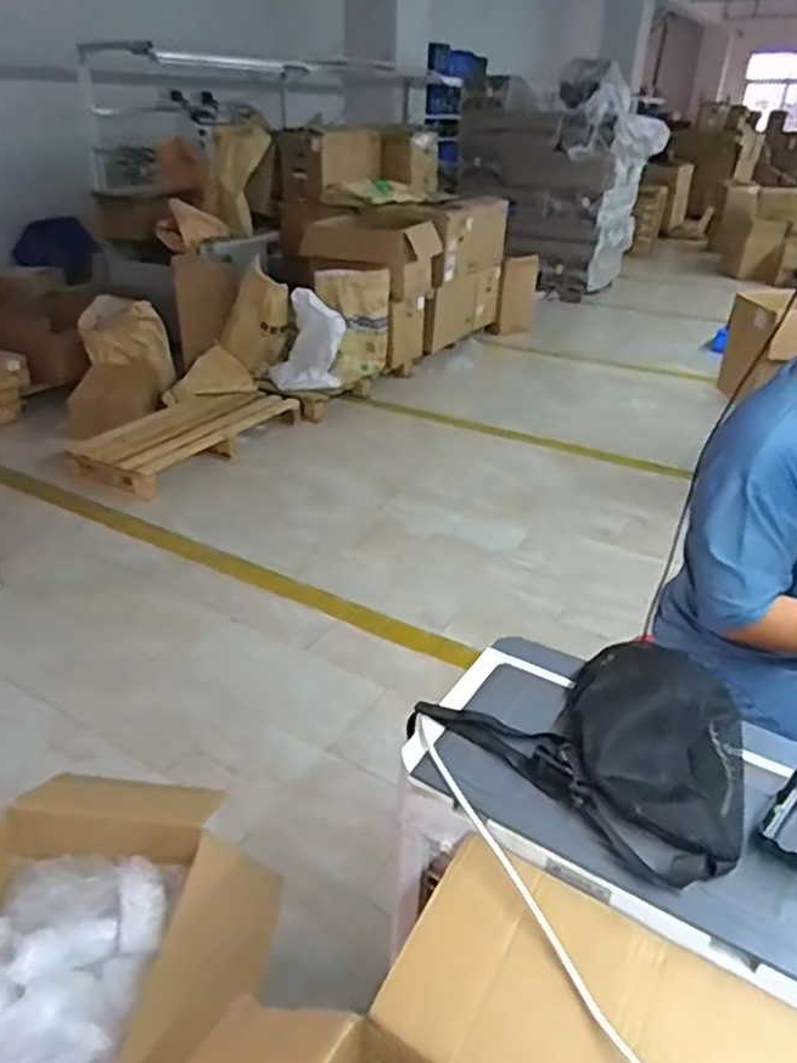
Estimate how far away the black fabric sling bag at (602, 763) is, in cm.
81.5
